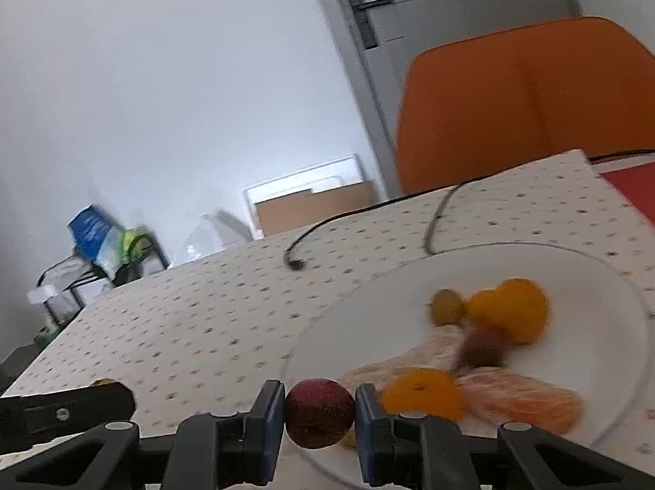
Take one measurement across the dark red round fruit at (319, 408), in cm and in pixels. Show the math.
Real span ≈ 1.9 cm
Endpoints: (319, 378), (319, 448)
Apparent span = 448 - 378 = 70 px
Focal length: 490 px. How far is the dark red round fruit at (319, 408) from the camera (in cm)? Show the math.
Depth = focal length · real span / apparent span = 490 · 1.9 / 70 = 13.3 cm
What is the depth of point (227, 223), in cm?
190.4
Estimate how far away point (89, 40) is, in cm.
163.5
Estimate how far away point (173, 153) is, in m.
1.835
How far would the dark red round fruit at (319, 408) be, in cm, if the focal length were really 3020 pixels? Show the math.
Depth = focal length · real span / apparent span = 3020 · 1.9 / 70 = 82.0 cm
